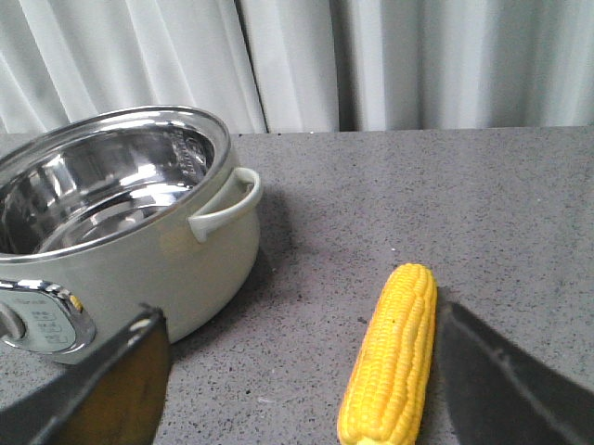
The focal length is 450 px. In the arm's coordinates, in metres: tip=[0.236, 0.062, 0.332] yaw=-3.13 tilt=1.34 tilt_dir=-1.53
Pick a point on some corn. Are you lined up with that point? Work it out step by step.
Corn: pixel (394, 357)
Where the gripper would land if lowered vertically: below the image
Gap right in the image: about 0.040 m
Gap up in the image: about 0.113 m
Image right, in the arm's axes = (cos(yaw), sin(yaw)) = (cos(-3.13), sin(-3.13)) = (-1.000, -0.012)
Image up, in the arm's axes = (-sin(yaw), cos(yaw)) = (0.012, -1.000)
Move = gap right * image right + gap up * image up = 0.040 * (-1.000, -0.012) + 0.113 * (0.012, -1.000) = (-0.039, -0.113) m
Target = tip + move = (0.236, 0.062) + (-0.039, -0.113) = (0.197, -0.051) m
Length of the move = sqrt((-0.039)^2 + (-0.113)^2) = 0.120 m
Lined up (within 0.02 m)? 0.120 >= 0.02, so no
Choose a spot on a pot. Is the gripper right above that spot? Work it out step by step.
Pot: pixel (122, 240)
Where the gripper would land if lowered vertically: below the image
Gap right in the image: about -0.131 m
Gap up in the image: about 0.170 m
Image right, in the arm's axes = (cos(yaw), sin(yaw)) = (cos(-3.13), sin(-3.13)) = (-1.000, -0.012)
Image up, in the arm's axes = (-sin(yaw), cos(yaw)) = (0.012, -1.000)
Move = gap right * image right + gap up * image up = -0.131 * (-1.000, -0.012) + 0.170 * (0.012, -1.000) = (0.133, -0.168) m
Target = tip + move = (0.236, 0.062) + (0.133, -0.168) = (0.369, -0.106) m
Length of the move = sqrt(0.133^2 + (-0.168)^2) = 0.214 m
Lined up (within 0.02 m)? 0.214 >= 0.02, so no
